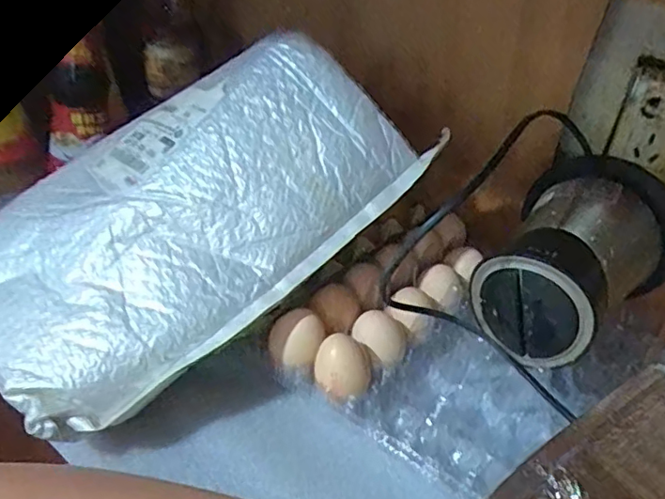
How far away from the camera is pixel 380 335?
1.463ft

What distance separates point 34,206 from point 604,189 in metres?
0.405

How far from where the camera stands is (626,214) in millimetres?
420

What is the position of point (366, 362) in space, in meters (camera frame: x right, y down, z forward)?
(0.024, 0.079, 0.416)

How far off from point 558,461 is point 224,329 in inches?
8.58

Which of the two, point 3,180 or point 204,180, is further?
point 3,180

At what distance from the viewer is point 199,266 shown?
0.400 meters

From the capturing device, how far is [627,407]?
0.378 m

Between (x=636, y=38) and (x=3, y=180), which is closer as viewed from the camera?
(x=636, y=38)

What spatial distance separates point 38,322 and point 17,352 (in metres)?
0.022

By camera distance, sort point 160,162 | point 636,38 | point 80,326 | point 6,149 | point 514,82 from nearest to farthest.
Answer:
1. point 80,326
2. point 160,162
3. point 636,38
4. point 514,82
5. point 6,149

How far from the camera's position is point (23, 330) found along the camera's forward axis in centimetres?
37.1

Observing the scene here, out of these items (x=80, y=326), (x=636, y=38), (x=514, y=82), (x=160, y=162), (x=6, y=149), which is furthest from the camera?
(x=6, y=149)

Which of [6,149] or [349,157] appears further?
[6,149]

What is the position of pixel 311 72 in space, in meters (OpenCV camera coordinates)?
(-0.015, -0.122, 0.428)

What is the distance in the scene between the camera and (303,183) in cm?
41.3

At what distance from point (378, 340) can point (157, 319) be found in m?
0.163

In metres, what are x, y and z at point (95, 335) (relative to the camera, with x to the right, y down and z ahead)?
(-0.146, 0.053, 0.367)

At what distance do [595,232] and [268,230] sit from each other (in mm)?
221

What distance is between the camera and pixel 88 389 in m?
0.354

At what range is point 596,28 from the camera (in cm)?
47.5

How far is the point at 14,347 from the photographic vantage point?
1.211 ft

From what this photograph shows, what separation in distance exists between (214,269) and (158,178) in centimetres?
7.4
